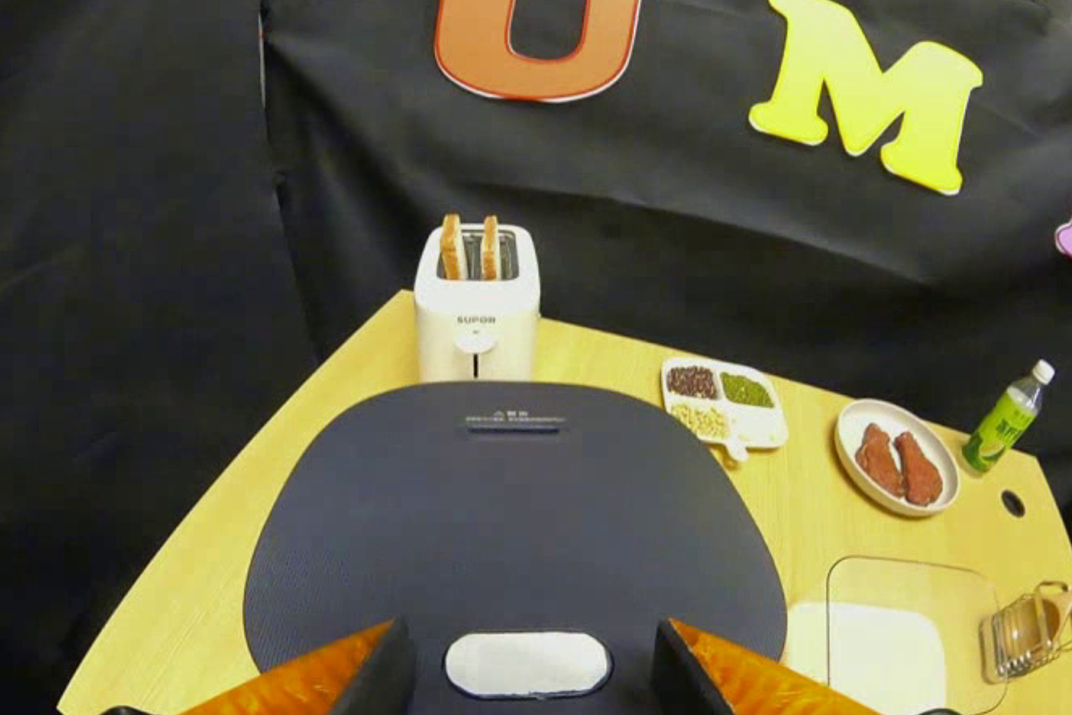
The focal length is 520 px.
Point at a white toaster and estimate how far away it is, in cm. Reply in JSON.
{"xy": [476, 306], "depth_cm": 41.9}
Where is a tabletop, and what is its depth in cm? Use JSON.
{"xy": [199, 613], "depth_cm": 31.5}
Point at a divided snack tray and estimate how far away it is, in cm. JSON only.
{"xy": [726, 397], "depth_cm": 58.5}
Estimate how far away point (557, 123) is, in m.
0.566
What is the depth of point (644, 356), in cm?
65.0
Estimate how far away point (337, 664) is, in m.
0.112
